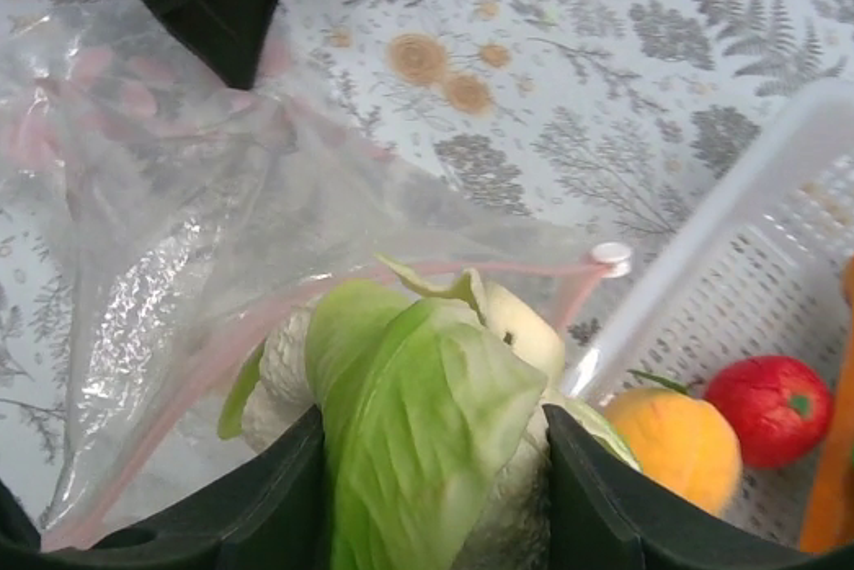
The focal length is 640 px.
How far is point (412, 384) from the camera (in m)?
0.112
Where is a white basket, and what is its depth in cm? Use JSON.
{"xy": [841, 178], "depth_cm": 38.6}
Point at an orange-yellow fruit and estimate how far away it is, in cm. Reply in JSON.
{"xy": [684, 445], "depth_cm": 30.0}
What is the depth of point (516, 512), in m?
0.119
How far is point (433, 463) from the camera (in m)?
0.105
